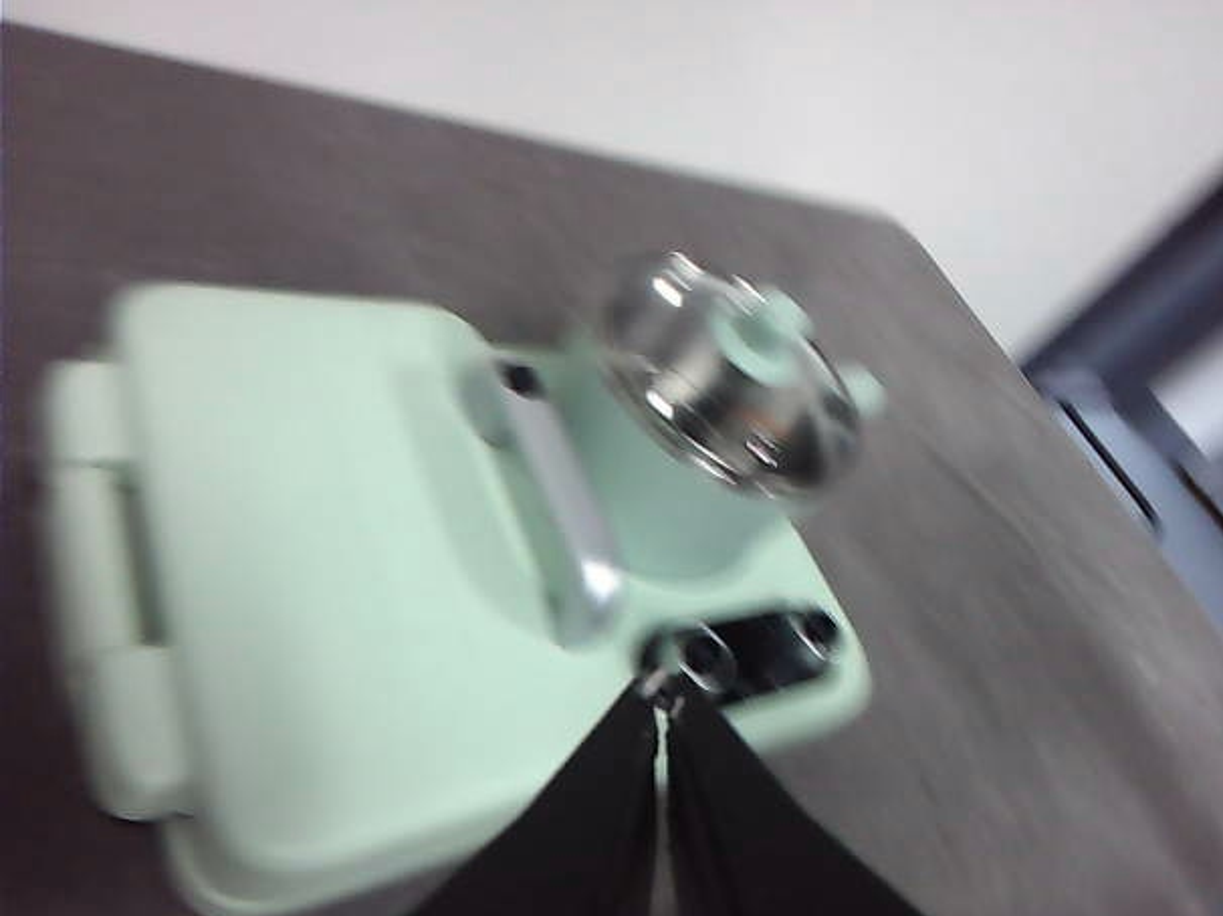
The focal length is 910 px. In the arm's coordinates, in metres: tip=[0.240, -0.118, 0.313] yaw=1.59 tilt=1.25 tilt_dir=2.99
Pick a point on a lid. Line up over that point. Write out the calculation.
Lid: pixel (711, 354)
Spot straight below the gripper: below the picture
Offset right in the picture ~ 0.087 m
Offset up in the picture ~ 0.305 m
Picture right, in the arm's axes = (cos(yaw), sin(yaw)) = (cos(1.59), sin(1.59)) = (-0.019, 1.000)
Picture up, in the arm's axes = (-sin(yaw), cos(yaw)) = (-1.000, -0.019)
Move = offset right * picture right + offset up * picture up = 0.087 * (-0.019, 1.000) + 0.305 * (-1.000, -0.019) = (-0.307, 0.081) m
Target = tip + move = (0.240, -0.118) + (-0.307, 0.081) = (-0.067, -0.037) m
Distance to move = sqrt((-0.307)**2 + 0.081**2) = 0.318 m
Already lined up (within 0.02 m)? 0.318 >= 0.02, so no
